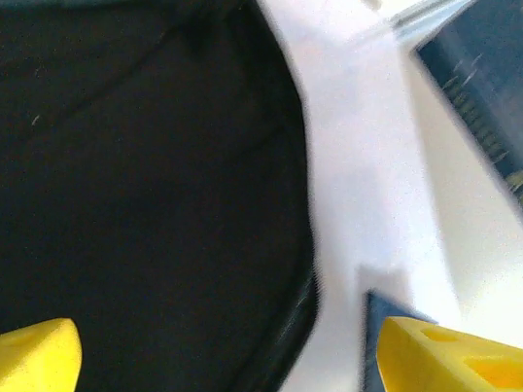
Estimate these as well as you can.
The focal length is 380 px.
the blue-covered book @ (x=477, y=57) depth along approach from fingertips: 7.2 cm
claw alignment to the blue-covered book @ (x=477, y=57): 8.6 cm right; 5.6 cm up
